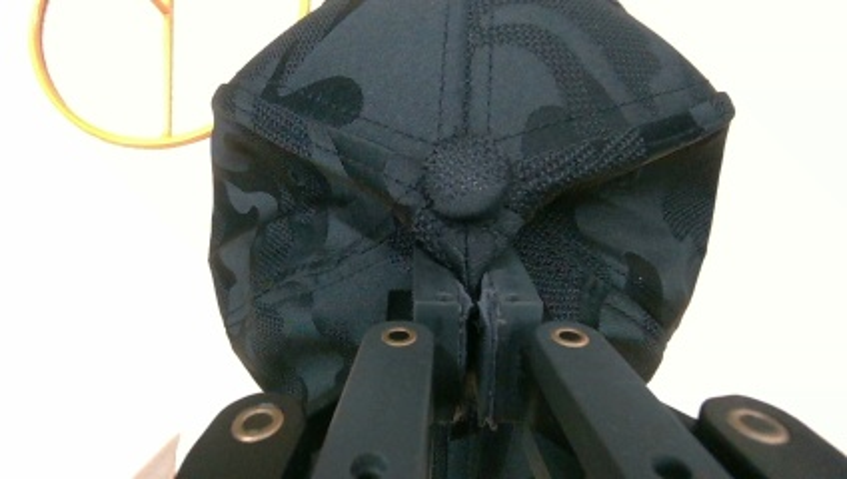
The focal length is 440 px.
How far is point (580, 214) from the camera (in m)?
0.098
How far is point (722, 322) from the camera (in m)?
0.202
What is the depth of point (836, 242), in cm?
20.4
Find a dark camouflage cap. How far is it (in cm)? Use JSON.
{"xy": [466, 130], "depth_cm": 9.0}
